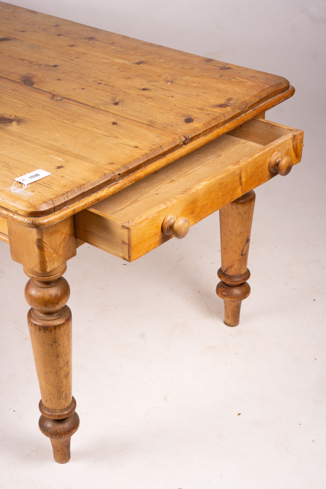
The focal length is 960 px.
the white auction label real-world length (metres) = 0.09
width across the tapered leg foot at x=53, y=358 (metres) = 0.09
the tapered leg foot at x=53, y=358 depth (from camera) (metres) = 2.42
